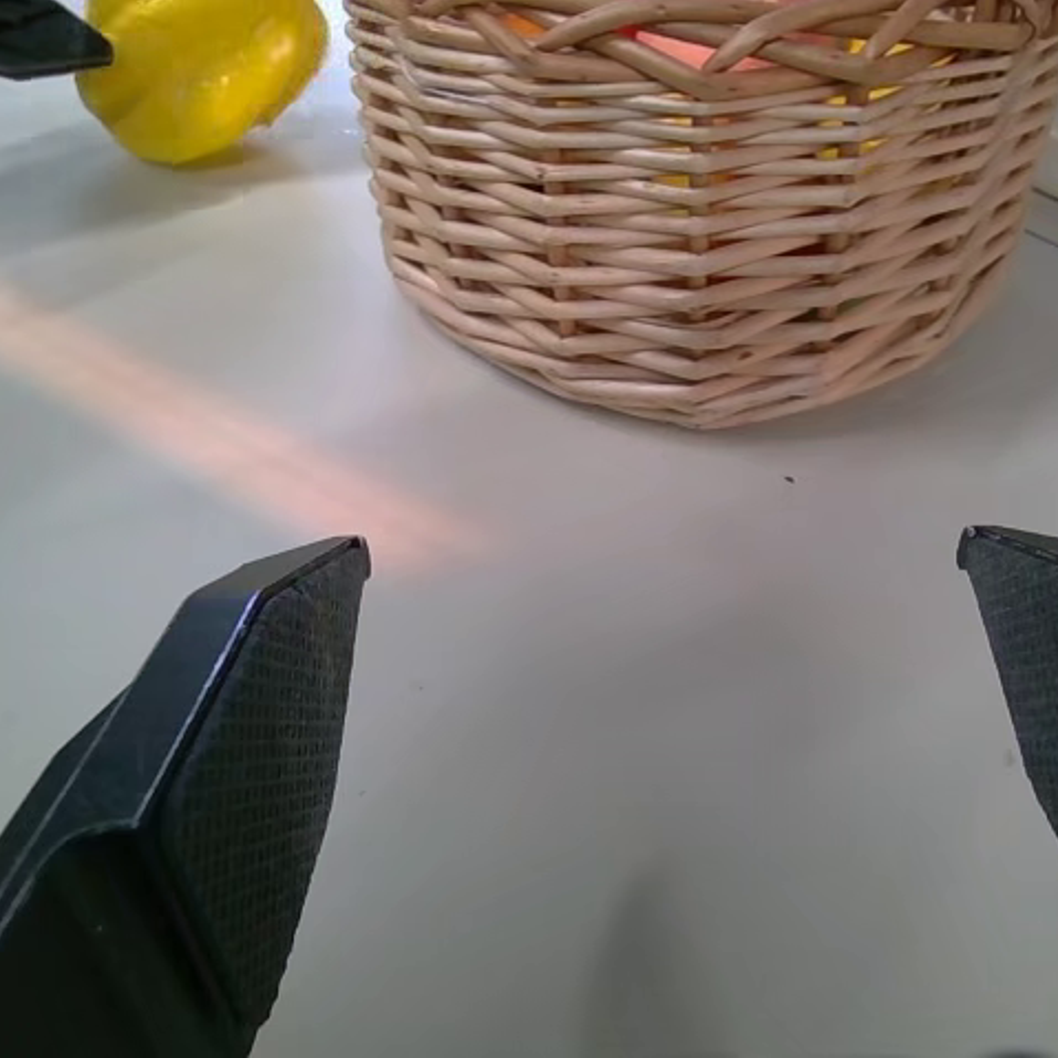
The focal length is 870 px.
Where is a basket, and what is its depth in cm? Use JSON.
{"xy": [701, 213], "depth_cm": 18.4}
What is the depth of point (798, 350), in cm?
21.2
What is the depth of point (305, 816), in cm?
7.9
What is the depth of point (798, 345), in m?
0.208
